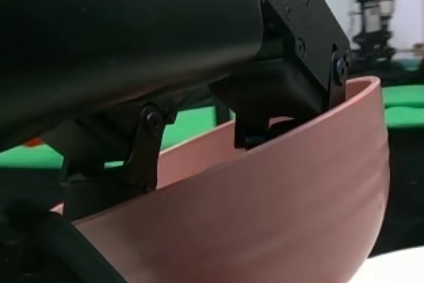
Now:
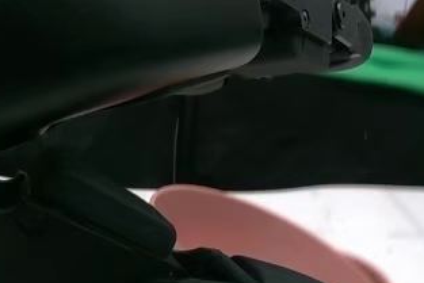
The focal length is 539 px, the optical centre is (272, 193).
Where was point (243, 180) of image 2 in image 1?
hidden
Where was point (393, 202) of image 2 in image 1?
out of view
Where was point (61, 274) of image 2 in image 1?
on the gripper
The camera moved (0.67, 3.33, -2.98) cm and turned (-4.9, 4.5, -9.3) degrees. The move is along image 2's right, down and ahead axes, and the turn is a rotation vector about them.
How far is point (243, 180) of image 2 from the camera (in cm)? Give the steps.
In image 1: hidden, so can't triangulate
Depth by eye ≈ 83.2 cm
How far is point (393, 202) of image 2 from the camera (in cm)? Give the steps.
In image 1: out of view, so can't triangulate
Depth by eye ≈ 57.2 cm
